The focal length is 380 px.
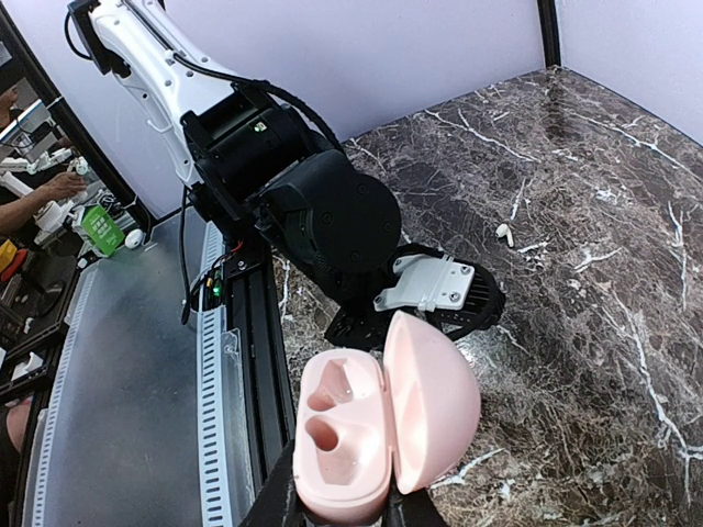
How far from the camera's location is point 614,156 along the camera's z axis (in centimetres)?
44.3

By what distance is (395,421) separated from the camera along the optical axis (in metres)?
0.076

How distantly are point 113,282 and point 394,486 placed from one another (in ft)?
2.578

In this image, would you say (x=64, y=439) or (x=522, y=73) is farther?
(x=522, y=73)

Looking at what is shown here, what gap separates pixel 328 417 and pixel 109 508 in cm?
48.6

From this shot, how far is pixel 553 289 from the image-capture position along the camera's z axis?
359 mm

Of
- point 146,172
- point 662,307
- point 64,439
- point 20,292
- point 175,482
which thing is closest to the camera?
point 662,307

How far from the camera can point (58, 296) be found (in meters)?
2.449

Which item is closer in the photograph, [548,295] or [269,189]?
[269,189]

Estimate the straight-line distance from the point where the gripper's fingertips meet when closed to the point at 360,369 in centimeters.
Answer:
2.5

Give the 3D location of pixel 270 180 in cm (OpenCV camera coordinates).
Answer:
(-5.1, -6.0, 26.3)

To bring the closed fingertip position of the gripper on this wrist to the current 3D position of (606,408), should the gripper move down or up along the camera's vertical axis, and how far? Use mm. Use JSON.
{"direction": "down", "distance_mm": 77}

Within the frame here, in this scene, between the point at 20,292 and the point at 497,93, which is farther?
the point at 20,292

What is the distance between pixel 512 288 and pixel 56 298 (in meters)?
3.253

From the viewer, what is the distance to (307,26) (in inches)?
23.33

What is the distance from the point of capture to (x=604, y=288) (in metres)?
0.334

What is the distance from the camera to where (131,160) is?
2.253 ft

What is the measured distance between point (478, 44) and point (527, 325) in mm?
629

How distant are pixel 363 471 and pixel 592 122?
0.670 metres

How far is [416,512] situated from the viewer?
2.37 inches

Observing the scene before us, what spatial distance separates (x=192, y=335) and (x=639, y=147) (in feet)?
2.401

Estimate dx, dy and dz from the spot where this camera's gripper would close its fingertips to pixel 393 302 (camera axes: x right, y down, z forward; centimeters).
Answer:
(3.9, -2.3, 18.5)

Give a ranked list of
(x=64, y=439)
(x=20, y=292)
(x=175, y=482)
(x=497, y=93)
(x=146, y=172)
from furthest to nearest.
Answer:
(x=20, y=292) > (x=146, y=172) > (x=497, y=93) > (x=64, y=439) > (x=175, y=482)

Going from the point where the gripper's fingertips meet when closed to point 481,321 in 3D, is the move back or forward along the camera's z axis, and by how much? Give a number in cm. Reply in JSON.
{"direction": "forward", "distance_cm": 14.7}

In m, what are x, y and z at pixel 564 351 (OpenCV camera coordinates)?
(0.214, 0.084, 0.312)

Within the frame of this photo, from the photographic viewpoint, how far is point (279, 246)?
28.2 centimetres

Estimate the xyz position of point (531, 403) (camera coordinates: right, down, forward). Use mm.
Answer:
(171, 126, 295)
